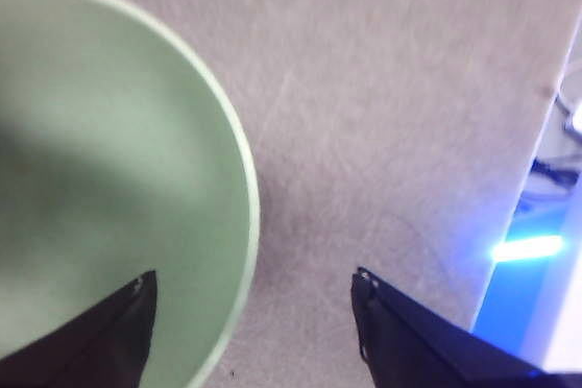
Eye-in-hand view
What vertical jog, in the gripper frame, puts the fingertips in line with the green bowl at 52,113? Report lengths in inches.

Up by 1.3 in

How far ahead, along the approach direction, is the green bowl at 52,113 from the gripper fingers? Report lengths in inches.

Roughly 3.3 in

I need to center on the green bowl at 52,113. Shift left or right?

Left

